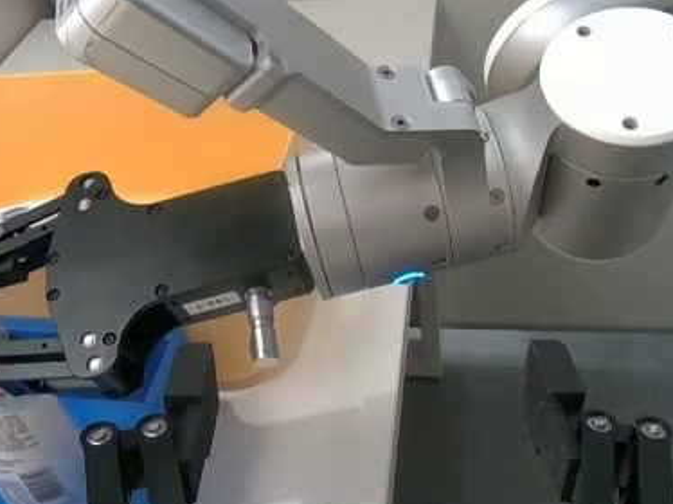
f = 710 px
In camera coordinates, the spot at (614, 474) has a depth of 5.3 in.
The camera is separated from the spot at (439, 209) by 9.3 in.
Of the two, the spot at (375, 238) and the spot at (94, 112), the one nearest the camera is the spot at (375, 238).
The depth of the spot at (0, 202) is 22.1 in.
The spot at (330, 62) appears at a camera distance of 7.6 in.
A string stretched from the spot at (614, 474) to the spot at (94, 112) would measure 18.0 in.
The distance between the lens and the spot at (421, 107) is 8.2 in.
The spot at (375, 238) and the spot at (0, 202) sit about 16.8 in from each other.
